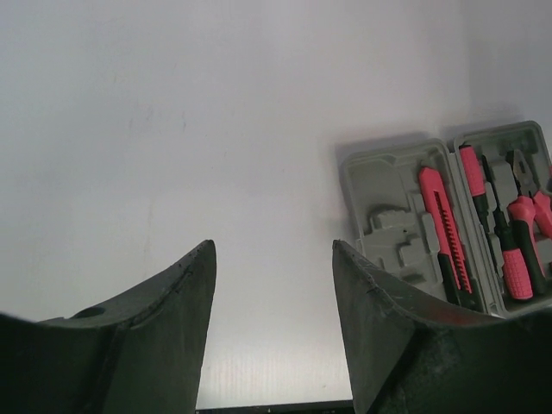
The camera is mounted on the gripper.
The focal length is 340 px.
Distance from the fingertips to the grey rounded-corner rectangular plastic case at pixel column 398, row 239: 23.1 centimeters.
